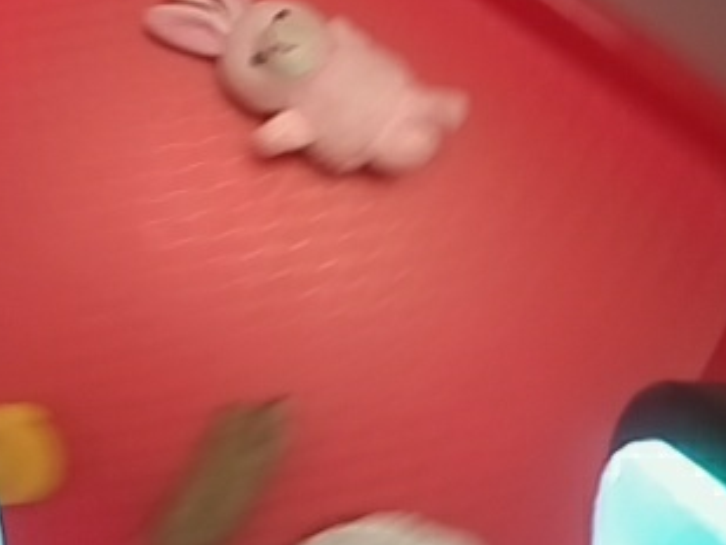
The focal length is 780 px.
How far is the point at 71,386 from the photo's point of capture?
0.269 metres

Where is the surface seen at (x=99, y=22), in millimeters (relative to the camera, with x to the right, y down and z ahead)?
(-98, -93, 275)

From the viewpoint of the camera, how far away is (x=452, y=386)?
295mm

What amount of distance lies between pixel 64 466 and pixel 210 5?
175 millimetres

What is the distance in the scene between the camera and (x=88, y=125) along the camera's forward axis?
27.3 centimetres

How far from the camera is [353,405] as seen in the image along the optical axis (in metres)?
0.288

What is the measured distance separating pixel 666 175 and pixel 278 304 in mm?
161

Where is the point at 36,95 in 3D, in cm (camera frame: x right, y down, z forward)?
(-12.0, -6.4, 27.0)

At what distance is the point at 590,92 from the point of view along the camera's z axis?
311 mm

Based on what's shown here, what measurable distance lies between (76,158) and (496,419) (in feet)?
0.597

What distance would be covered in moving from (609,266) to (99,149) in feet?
0.651

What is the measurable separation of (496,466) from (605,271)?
8.4 centimetres

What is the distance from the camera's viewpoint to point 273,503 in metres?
0.280

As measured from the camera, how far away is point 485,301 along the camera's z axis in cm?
30.0

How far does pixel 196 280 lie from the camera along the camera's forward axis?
279 millimetres

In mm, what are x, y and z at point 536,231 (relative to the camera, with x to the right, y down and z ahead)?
(67, -16, 305)

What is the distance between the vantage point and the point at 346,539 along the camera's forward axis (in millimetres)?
272

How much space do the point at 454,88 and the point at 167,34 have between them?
112 mm
